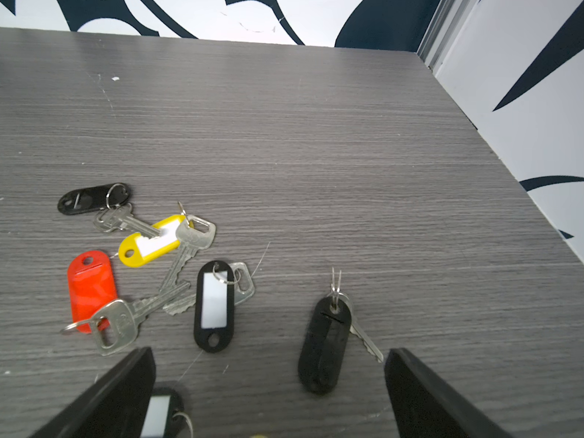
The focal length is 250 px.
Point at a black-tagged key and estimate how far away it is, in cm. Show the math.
Pixel: (325, 339)
Edge pixels: (298, 359), (358, 323)
Apparent size = sqrt((358 - 298)^2 + (359 - 323)^2) = 70 px
Actual size: about 4.2 cm
Distance = focal length * actual size / apparent size = 250 * 4.2 / 70 = 15.0 cm
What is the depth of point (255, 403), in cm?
12.5
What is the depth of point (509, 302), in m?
0.170
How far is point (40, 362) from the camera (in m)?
0.128
